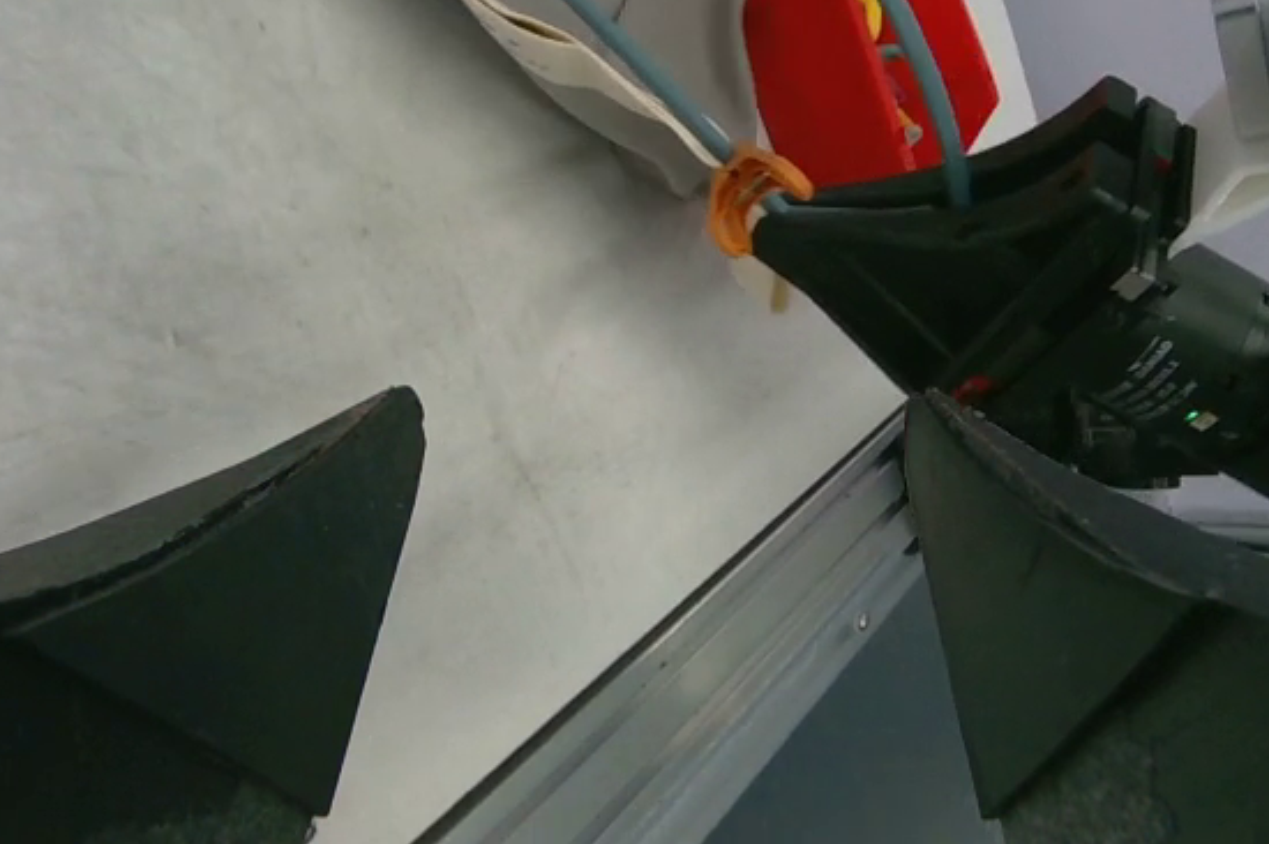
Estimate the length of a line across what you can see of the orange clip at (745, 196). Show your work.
Real size ≈ 3.2 cm
Endpoints: (710, 230), (785, 161)
Size in pixels = sqrt((785 - 710)^2 + (230 - 161)^2) = 102 px
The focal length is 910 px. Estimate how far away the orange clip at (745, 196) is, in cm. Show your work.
Distance from the camera = focal length * real size / size in pixels = 910 * 3.2 / 102 = 28.5 cm
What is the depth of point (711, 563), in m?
0.410
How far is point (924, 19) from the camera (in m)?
0.502
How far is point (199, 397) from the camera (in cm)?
27.0
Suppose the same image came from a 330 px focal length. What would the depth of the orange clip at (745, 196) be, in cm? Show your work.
Distance from the camera = focal length * real size / size in pixels = 330 * 3.2 / 102 = 10.4 cm
